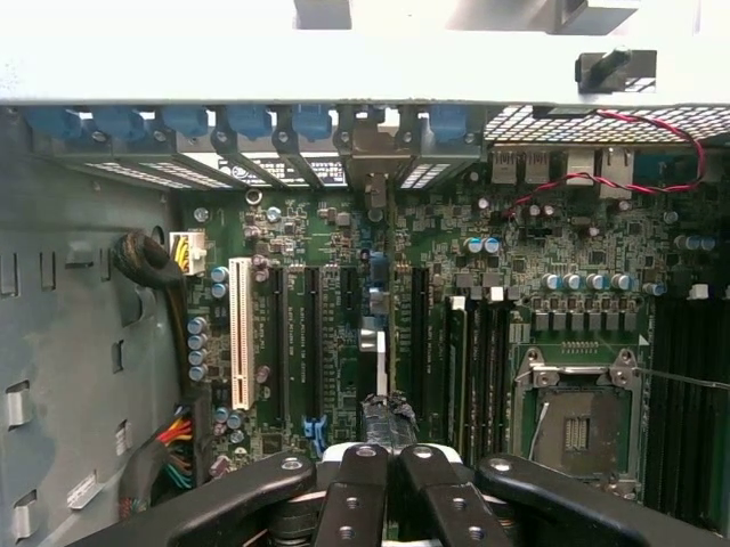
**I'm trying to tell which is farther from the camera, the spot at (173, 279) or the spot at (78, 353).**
the spot at (173, 279)

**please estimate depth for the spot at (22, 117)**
14.6cm

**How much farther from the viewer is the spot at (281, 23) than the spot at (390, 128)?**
11.4cm

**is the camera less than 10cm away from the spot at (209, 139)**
no

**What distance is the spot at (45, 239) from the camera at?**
15.7cm

